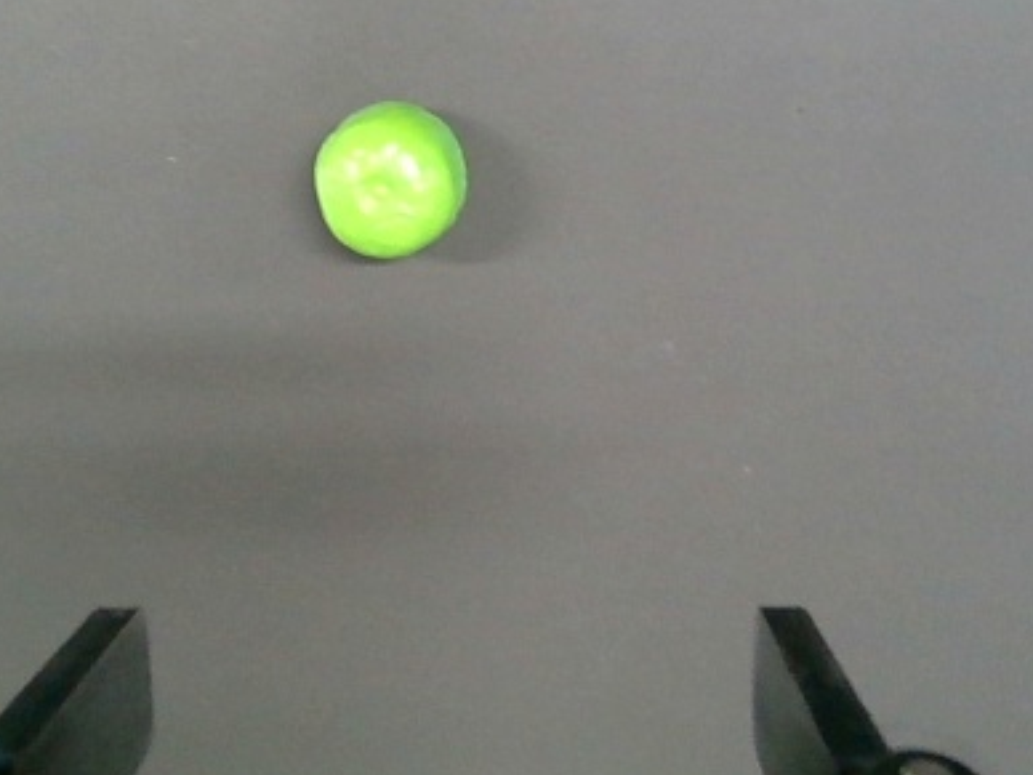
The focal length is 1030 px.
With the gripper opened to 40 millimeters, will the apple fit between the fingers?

no

